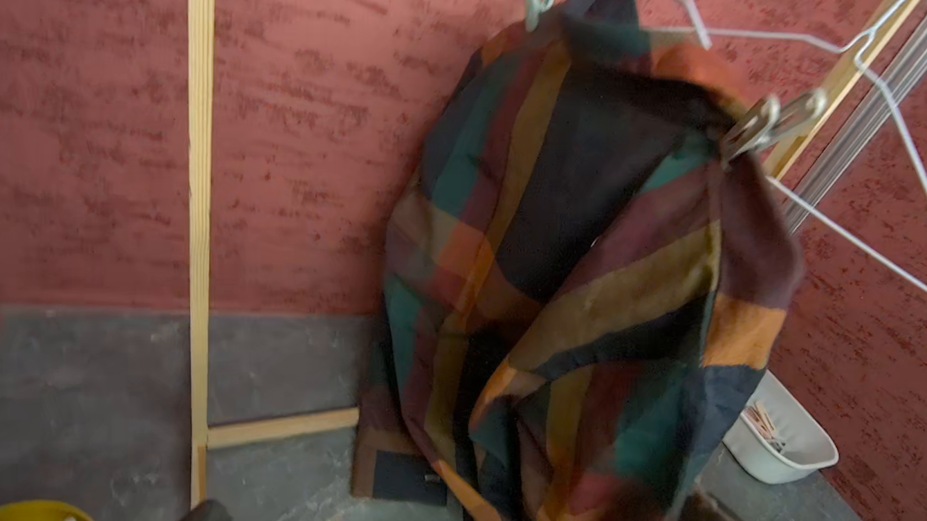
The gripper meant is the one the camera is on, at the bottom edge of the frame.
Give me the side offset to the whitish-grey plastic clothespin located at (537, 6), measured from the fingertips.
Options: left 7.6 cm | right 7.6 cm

right 7.6 cm

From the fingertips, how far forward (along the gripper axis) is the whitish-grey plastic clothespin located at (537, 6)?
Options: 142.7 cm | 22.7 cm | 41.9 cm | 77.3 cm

41.9 cm

